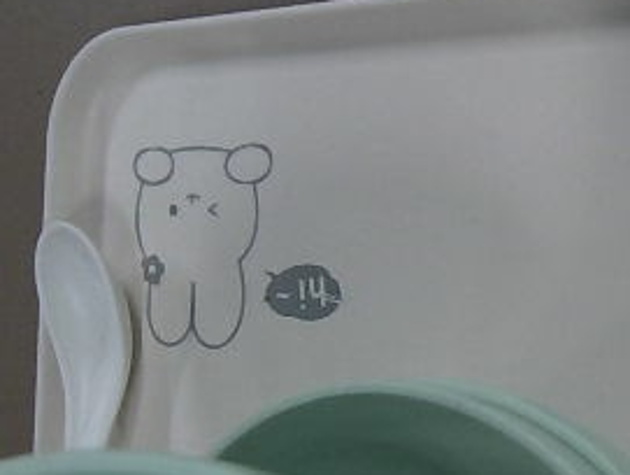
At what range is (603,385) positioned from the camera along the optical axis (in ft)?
0.832

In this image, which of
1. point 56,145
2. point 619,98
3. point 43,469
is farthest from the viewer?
point 56,145

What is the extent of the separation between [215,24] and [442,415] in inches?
5.86

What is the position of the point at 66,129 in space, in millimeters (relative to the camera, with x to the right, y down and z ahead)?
(-81, -35, 378)

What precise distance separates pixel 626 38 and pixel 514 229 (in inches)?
2.14

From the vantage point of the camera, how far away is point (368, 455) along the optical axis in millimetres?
266

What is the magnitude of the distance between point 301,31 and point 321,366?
9.6 cm

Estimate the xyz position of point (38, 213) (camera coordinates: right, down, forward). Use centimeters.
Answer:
(-9.6, -0.8, 40.1)

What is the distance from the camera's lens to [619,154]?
0.840ft

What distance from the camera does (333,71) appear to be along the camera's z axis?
317mm

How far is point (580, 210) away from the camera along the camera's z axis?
0.858ft

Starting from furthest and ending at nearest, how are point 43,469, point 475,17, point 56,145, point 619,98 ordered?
point 56,145 > point 475,17 > point 619,98 > point 43,469

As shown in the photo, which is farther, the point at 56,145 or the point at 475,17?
the point at 56,145

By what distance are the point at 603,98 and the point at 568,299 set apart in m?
0.050

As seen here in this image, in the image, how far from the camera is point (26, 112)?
16.10 inches

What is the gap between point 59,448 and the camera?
37.0 centimetres

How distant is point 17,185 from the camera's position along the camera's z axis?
0.409 m

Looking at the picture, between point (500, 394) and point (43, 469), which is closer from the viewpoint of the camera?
point (43, 469)

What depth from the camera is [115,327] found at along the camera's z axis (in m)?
0.349

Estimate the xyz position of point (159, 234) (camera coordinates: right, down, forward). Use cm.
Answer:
(-4.9, -0.1, 35.8)

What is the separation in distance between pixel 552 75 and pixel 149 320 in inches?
6.20
